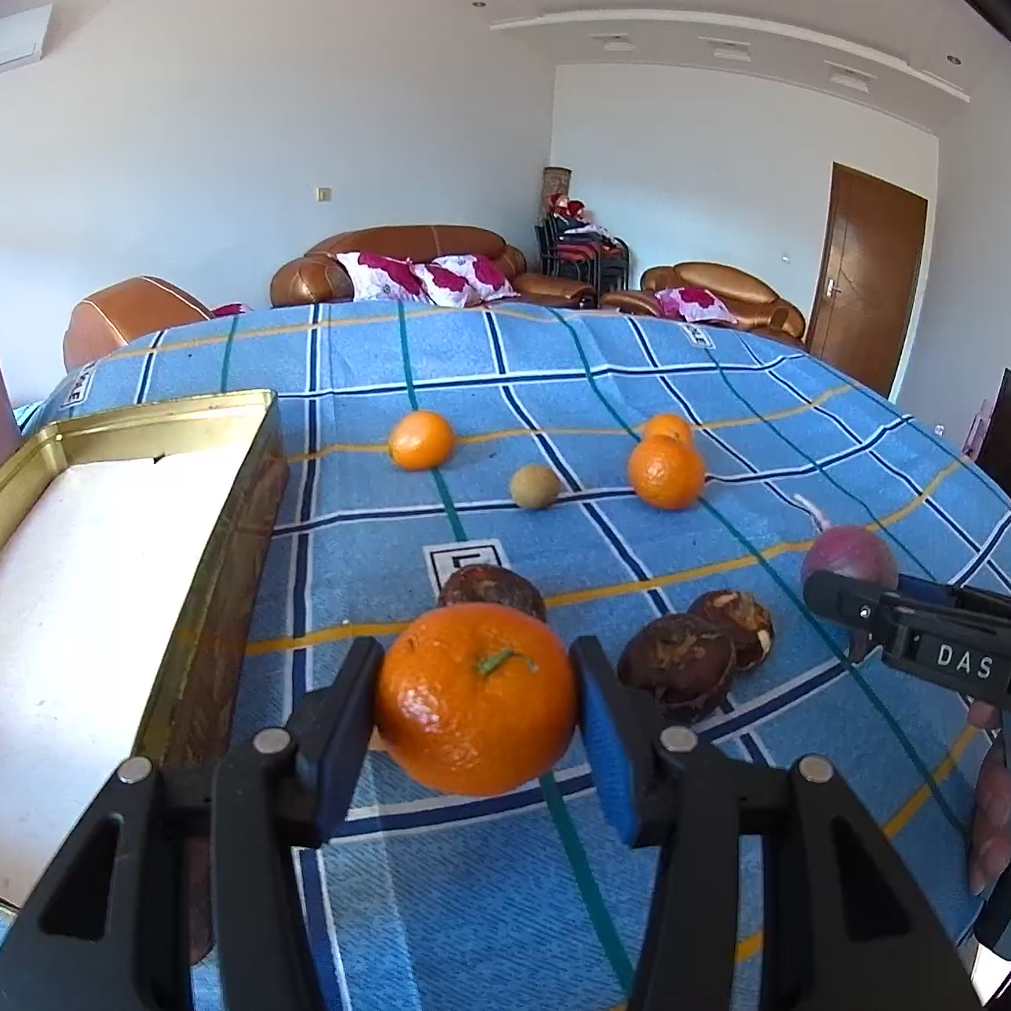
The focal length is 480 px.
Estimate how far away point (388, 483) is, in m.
0.28
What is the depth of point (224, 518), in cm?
16.2
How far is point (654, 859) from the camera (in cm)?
11.3
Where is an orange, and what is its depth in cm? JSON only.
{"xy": [478, 683], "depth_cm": 9.2}
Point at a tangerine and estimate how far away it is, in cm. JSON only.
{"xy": [421, 442], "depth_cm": 27.8}
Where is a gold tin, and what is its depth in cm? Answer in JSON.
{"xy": [185, 722], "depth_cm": 10.8}
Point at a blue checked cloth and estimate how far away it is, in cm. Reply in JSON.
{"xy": [439, 903], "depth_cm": 10.2}
